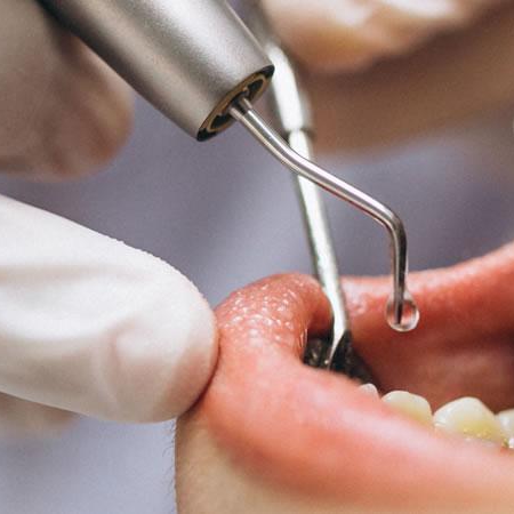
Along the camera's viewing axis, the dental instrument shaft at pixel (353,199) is 14 cm out.
